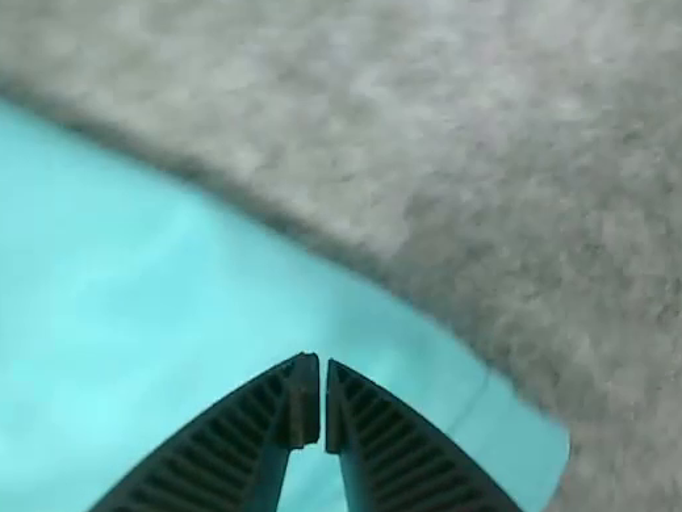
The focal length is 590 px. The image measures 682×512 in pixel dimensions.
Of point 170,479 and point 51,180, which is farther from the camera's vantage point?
point 51,180

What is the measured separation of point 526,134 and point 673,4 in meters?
0.042

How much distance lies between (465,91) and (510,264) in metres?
0.045

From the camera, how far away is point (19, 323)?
15.2 cm

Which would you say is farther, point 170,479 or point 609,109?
point 609,109

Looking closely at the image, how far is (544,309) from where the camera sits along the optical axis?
0.154 m

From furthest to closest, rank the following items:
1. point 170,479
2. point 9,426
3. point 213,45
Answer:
point 9,426 → point 213,45 → point 170,479

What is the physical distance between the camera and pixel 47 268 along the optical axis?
0.148 meters

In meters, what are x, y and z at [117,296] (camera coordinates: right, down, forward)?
(-0.055, 0.010, 0.148)

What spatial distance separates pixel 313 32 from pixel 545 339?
9.7cm

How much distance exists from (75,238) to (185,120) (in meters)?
0.040

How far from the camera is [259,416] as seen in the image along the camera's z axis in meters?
0.109

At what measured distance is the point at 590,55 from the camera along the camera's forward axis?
135 mm

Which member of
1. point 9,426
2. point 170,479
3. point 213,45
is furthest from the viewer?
point 9,426

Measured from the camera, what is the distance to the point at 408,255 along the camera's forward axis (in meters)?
0.149

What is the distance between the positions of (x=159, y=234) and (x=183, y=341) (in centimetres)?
2.7

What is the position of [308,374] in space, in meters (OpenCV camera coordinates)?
(-0.007, 0.025, 0.123)

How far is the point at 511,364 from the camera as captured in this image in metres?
0.159

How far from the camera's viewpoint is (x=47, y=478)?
15.9 cm

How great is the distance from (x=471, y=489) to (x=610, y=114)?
0.095 meters

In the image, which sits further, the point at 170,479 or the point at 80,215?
the point at 80,215

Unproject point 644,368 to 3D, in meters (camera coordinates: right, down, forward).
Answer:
(0.084, 0.031, 0.160)

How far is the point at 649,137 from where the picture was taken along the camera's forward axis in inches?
5.54
